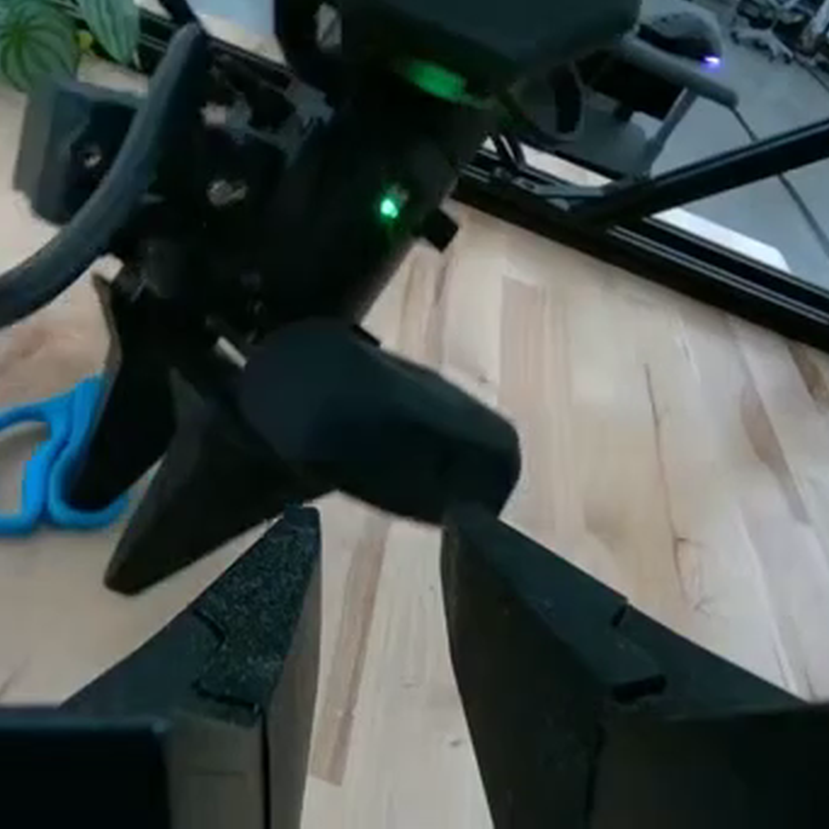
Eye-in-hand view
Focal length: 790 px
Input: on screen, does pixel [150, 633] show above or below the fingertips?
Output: Below.
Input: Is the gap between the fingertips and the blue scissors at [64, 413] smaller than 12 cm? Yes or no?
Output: No.
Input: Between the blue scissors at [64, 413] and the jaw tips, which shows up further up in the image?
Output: The blue scissors at [64, 413].
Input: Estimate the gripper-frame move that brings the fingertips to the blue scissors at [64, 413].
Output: Left: 10.0 cm, down: 4.6 cm, forward: 16.9 cm.
